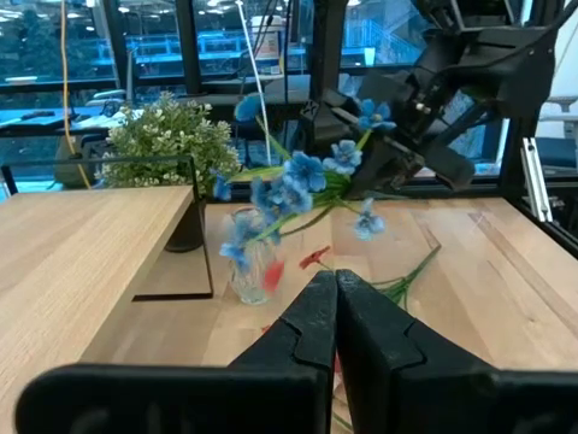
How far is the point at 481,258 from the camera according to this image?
54.5 cm

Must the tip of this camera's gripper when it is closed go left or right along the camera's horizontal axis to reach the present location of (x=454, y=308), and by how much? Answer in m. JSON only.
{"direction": "right", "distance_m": 0.182}

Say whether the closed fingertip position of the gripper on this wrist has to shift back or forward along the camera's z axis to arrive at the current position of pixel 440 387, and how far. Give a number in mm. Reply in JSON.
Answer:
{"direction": "back", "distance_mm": 67}

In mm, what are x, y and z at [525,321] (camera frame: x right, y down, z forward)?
(258, 114, 422)

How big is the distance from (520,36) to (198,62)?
0.91 m

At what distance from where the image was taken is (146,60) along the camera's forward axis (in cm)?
280.8

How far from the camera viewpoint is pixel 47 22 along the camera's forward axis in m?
2.71

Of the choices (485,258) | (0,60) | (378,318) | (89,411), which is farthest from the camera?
(0,60)

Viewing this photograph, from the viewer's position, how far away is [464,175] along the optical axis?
379 millimetres

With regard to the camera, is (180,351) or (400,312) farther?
(180,351)

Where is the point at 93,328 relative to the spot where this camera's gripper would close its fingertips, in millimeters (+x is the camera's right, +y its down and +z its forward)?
(-120, 42, 107)

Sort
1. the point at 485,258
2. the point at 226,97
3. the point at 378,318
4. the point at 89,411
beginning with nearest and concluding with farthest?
1. the point at 89,411
2. the point at 378,318
3. the point at 485,258
4. the point at 226,97

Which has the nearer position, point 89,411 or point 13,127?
point 89,411

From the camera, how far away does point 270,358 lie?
0.196 ft

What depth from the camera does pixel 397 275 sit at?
1.696 feet

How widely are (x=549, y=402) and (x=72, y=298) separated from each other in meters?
0.27

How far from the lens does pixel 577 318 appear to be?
42.3 centimetres

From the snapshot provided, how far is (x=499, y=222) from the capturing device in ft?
2.12

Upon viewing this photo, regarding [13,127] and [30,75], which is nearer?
[13,127]

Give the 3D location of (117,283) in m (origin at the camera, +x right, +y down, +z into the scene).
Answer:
(-0.114, 0.044, 0.257)

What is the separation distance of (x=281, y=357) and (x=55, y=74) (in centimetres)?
338.0

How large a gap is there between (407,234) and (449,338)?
0.771ft

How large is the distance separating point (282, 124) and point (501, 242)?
0.67m

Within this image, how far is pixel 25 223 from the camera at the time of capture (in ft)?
1.14

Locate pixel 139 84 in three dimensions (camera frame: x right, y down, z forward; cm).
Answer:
(-109.7, -96.4, 284.5)

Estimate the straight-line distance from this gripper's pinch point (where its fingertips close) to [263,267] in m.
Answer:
0.36
